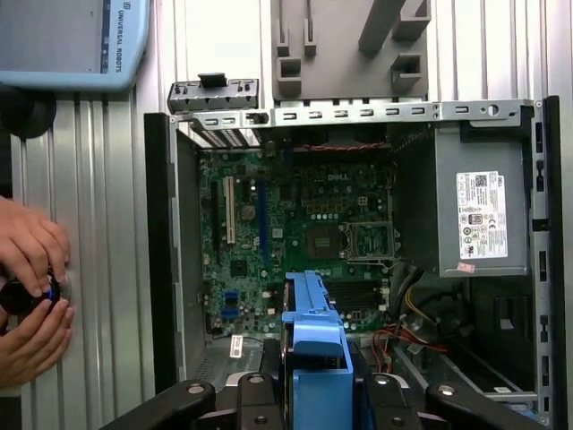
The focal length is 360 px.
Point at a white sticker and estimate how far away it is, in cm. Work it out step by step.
Pixel: (482, 221)
Endpoints: (479, 172), (484, 258)
Span in the image = √((484 − 479)² + (258 − 172)²) = 86 px
Actual span ≈ 7.8 cm
Depth = focal length × actual span / span in the image = 360 × 7.8 / 86 = 32.7 cm
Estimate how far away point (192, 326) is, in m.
0.406
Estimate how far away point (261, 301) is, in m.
0.461
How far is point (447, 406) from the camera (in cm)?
9.9
